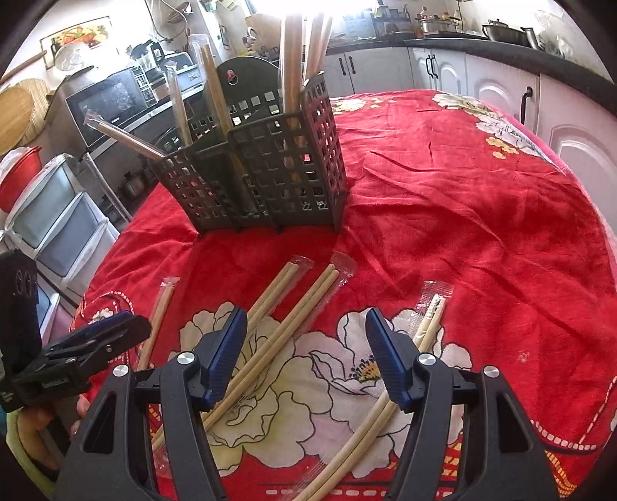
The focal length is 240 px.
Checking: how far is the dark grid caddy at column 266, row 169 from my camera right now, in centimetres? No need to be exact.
About 17 cm.
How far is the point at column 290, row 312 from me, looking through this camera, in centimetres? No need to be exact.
I'd say 16 cm.
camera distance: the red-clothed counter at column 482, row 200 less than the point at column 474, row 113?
Yep
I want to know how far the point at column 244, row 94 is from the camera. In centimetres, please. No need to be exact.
I'd say 19 cm.
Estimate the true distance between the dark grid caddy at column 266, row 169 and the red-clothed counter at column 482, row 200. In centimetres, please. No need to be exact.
It comes to 18 cm.
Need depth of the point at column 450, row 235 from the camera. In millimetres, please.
The camera is 152 mm from the point at column 450, row 235.
